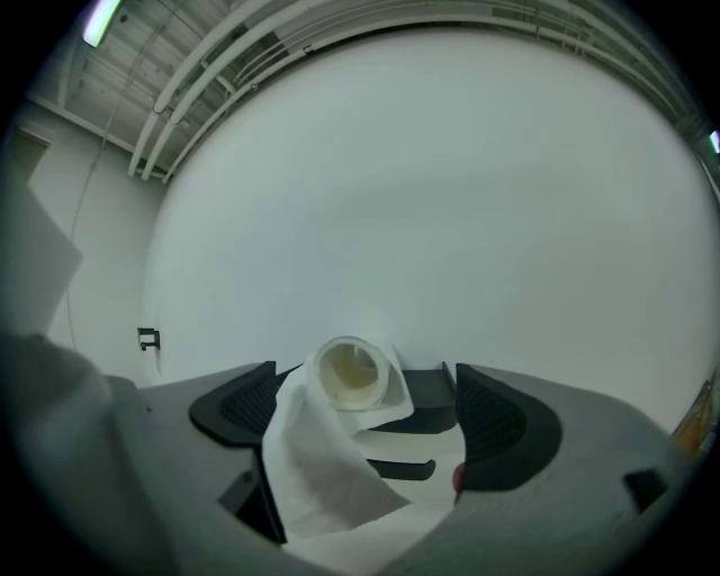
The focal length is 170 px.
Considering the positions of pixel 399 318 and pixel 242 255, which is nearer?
pixel 399 318

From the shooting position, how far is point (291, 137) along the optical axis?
0.340m

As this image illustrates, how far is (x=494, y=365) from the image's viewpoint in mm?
158

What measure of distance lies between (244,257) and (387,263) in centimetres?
29.4

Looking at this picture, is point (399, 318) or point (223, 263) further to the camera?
point (223, 263)

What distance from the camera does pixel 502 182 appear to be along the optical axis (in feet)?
0.590

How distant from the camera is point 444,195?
205mm

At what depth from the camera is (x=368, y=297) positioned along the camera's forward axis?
0.713ft

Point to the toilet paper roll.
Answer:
[353,378]

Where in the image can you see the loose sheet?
(315, 474)

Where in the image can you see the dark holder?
(425, 394)

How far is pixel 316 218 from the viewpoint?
0.263 meters

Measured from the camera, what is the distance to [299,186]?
291 mm

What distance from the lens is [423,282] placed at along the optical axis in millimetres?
199

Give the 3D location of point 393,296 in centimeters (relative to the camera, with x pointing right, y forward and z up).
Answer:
(4.0, 20.8, -1.5)

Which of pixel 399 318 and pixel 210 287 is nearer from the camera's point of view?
pixel 399 318

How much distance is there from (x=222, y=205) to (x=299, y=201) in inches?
13.21

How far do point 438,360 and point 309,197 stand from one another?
0.321 metres

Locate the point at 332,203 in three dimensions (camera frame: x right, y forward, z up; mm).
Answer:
(-46, 258, 133)

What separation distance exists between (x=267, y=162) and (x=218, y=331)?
17.05 inches
